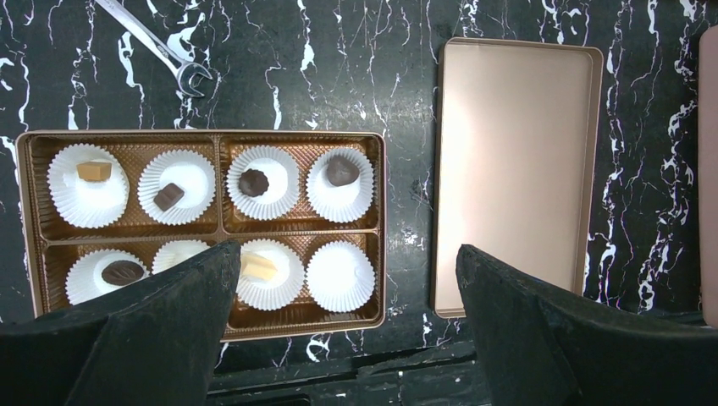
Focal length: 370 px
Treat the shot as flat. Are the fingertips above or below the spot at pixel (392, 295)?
Above.
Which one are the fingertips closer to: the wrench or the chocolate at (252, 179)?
The chocolate.
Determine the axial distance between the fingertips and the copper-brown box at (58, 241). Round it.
4 inches.
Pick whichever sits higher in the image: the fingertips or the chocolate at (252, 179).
The chocolate at (252, 179).
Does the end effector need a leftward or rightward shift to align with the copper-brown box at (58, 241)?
Left.
